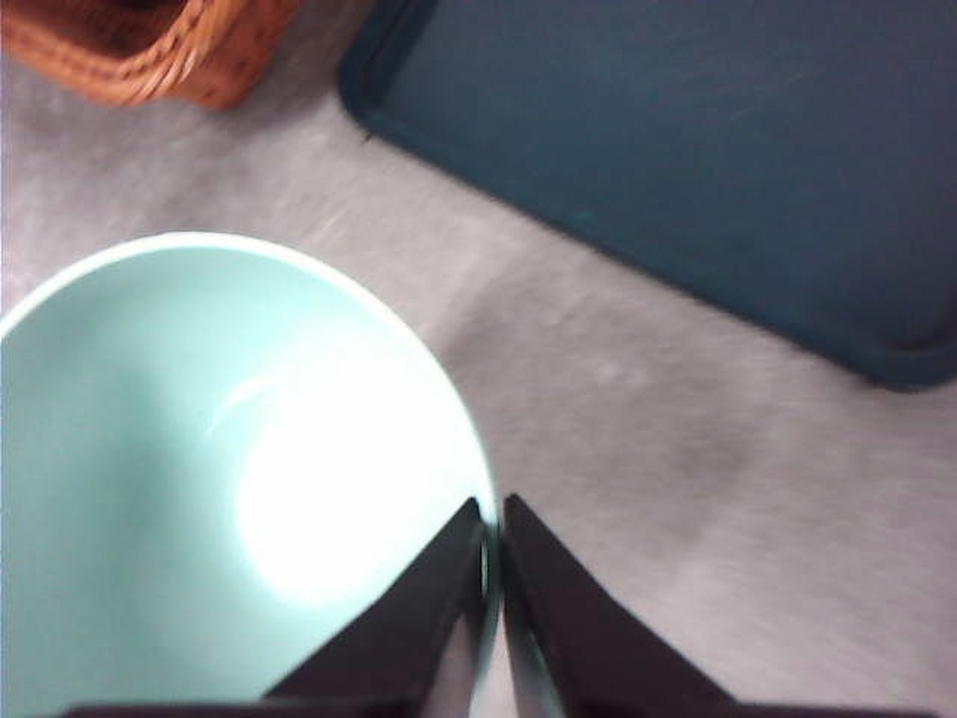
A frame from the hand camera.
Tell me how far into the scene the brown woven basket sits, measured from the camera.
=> 24.8 centimetres.
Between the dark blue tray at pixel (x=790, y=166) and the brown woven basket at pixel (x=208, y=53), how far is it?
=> 21.6 centimetres.
